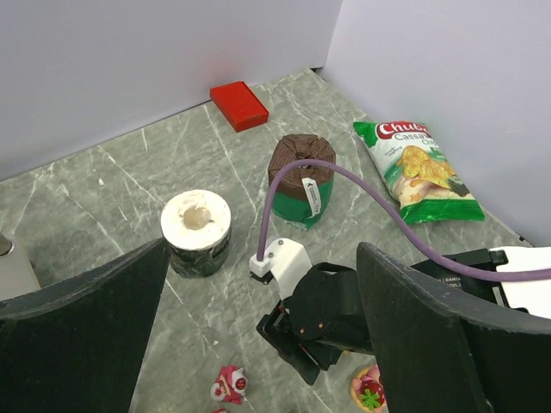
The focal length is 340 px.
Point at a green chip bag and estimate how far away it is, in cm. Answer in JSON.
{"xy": [419, 178], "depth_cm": 61.0}
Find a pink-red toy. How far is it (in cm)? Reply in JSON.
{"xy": [228, 387], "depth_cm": 41.3}
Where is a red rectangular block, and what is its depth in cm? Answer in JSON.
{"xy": [236, 101], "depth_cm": 75.2}
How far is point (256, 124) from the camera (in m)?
0.749
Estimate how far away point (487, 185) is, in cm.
73.0
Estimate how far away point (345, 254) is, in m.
0.599
